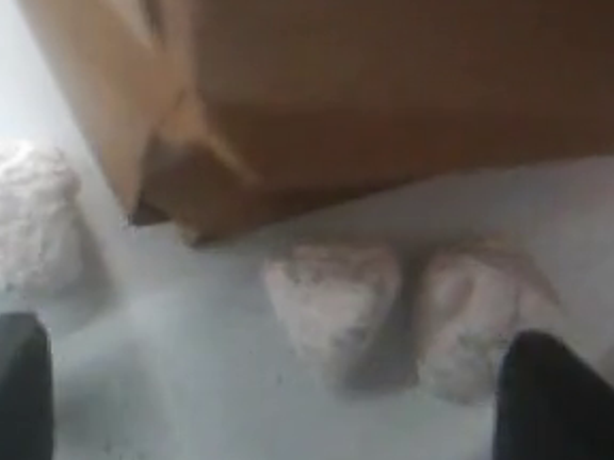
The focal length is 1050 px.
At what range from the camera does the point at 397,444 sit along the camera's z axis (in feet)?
0.444

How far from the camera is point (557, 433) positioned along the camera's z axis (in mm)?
106

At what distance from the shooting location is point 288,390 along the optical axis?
135 mm

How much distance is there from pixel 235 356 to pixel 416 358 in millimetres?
23

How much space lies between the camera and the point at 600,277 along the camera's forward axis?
142mm

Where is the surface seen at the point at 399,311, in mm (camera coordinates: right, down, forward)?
(12, 11, 138)

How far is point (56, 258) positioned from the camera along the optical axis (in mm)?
129

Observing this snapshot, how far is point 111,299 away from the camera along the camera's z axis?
0.438ft

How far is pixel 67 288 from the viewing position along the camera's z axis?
13.3cm

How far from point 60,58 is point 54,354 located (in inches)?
1.47

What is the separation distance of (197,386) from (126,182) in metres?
0.028

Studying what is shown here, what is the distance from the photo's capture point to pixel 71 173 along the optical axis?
13.1 centimetres

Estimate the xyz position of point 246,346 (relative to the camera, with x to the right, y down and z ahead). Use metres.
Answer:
(-0.008, 0.015, 0.135)

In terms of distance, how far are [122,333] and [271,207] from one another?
2.5 cm

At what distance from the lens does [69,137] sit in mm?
136

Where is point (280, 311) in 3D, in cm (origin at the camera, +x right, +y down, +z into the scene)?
(-0.3, 1.0, 13.5)
